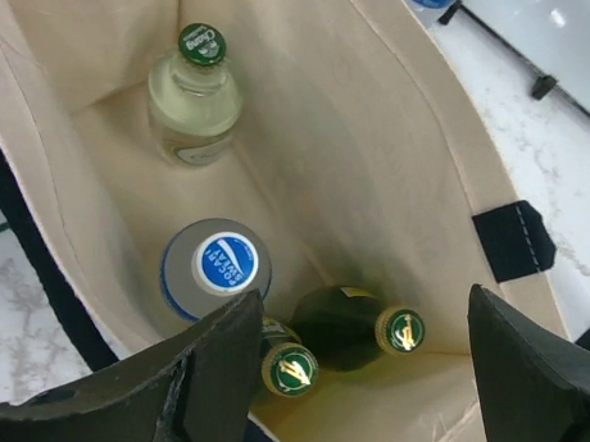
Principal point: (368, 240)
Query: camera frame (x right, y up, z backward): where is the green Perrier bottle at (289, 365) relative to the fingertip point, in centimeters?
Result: (-4.0, -4.7, -11.2)
